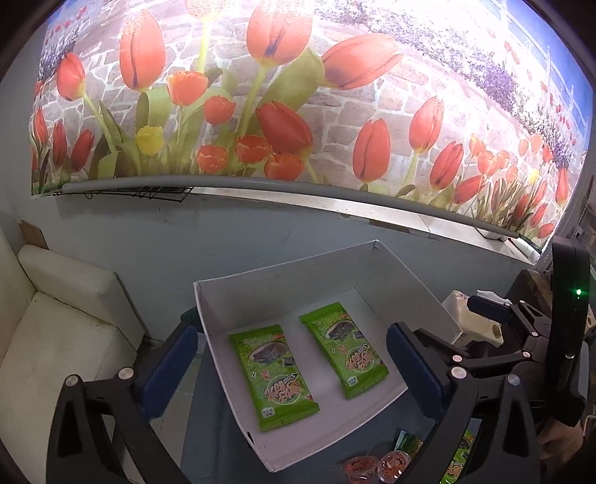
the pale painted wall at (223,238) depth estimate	43.3 cm
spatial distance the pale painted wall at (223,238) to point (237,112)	24.6 cm
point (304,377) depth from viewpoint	28.9 cm
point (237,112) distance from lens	25.3 cm
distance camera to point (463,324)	30.6 cm
